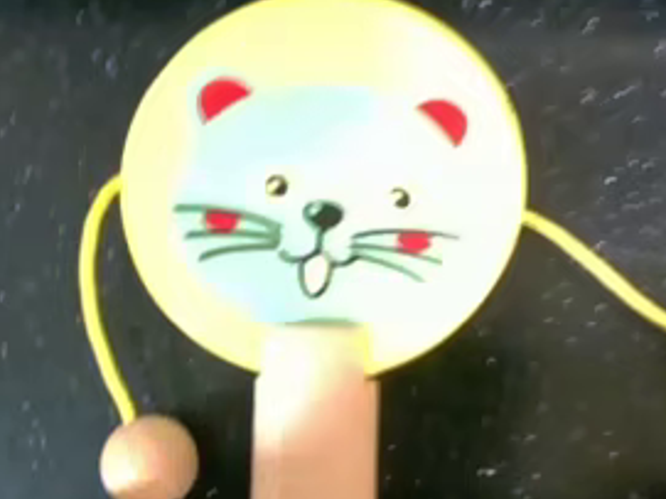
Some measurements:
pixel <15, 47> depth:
11.8 cm
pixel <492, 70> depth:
11.0 cm
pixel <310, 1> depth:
9.9 cm
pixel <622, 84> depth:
10.8 cm
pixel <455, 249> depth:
9.3 cm
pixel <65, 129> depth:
11.6 cm
